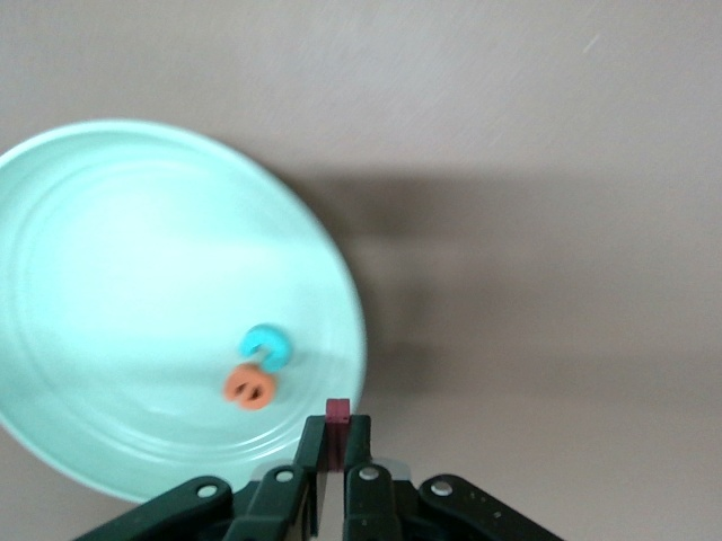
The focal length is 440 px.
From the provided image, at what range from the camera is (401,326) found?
221mm

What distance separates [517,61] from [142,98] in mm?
163

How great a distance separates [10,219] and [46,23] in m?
0.087

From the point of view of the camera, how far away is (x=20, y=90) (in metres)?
0.194

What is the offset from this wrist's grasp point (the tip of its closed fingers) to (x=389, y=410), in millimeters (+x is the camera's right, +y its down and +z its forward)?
(24, 12, 74)

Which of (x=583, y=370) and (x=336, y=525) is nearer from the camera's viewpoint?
(x=583, y=370)

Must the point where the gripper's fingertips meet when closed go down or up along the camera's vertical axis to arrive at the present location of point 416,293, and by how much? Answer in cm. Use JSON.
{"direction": "up", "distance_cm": 5.3}

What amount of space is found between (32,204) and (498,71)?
0.706 feet

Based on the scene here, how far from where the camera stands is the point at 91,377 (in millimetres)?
233

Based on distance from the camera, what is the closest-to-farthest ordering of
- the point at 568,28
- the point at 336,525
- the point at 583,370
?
the point at 568,28
the point at 583,370
the point at 336,525

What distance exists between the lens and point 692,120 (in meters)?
0.185

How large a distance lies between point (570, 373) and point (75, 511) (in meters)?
0.310

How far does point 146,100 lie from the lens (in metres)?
0.193

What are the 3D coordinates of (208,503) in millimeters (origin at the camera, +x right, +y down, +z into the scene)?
(-38, 55, 104)

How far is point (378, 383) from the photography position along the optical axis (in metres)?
0.233

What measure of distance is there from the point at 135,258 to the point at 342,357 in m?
0.112

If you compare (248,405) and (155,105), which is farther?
(248,405)

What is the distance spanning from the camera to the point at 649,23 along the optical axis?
0.174 meters

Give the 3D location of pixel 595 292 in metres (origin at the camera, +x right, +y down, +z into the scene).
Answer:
(0.112, 0.008, 0.211)

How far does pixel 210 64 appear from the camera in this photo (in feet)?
0.612

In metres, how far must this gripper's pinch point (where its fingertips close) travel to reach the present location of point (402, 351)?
0.072

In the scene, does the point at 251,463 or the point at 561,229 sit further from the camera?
the point at 251,463

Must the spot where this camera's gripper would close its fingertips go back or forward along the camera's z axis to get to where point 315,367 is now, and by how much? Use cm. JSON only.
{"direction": "forward", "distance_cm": 5.5}

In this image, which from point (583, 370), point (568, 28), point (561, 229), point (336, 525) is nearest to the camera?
point (568, 28)

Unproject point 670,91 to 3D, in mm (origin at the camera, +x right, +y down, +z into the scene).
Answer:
(128, -77, 182)

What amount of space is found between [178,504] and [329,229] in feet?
0.433

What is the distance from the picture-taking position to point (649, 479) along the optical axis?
0.805ft
